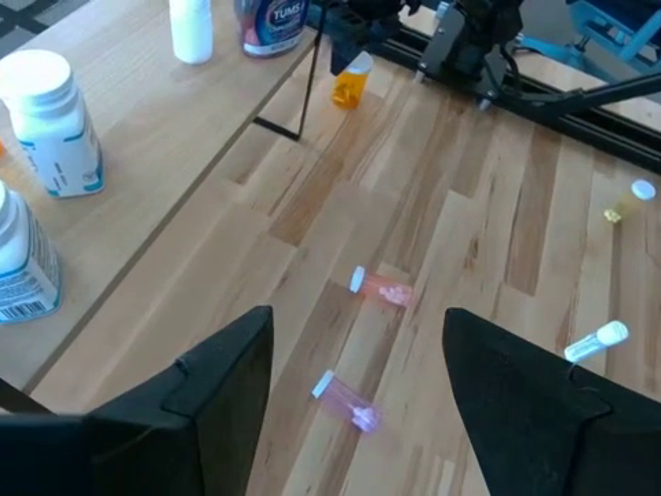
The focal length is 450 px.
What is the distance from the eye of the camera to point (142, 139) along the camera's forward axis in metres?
0.341

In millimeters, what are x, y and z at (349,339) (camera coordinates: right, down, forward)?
(18, 92, 447)

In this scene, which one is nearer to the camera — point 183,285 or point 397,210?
point 183,285

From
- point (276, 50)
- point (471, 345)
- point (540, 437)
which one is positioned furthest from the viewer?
point (276, 50)

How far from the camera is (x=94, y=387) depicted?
1.250ft

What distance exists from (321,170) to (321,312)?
189mm

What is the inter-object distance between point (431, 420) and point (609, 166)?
19.26 inches

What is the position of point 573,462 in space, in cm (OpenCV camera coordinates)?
(3.4, 3.0, 6.1)

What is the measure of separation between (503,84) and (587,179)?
0.186 meters

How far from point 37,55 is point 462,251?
44.0 centimetres

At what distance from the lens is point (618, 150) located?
0.666 meters

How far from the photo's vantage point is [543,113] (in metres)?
0.667

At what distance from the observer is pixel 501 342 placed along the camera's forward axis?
8.5cm

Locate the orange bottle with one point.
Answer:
(351,84)

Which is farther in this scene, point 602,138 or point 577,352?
point 602,138

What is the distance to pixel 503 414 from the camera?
7.9cm

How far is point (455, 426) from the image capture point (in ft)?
1.381

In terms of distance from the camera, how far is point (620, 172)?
654mm
